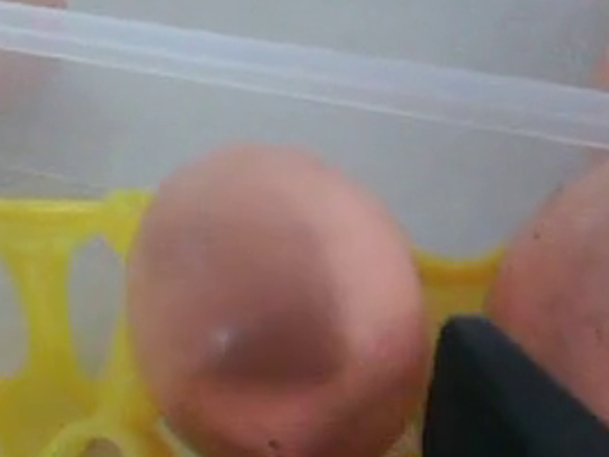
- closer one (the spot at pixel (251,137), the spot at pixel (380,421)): The spot at pixel (380,421).
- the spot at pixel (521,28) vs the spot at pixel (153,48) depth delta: 71 millimetres.
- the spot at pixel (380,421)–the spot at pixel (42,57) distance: 91 millimetres.
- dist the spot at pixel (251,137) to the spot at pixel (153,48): 27 millimetres.
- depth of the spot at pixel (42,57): 199 millimetres.
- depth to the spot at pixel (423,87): 178 millimetres.
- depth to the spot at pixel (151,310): 156 millimetres.
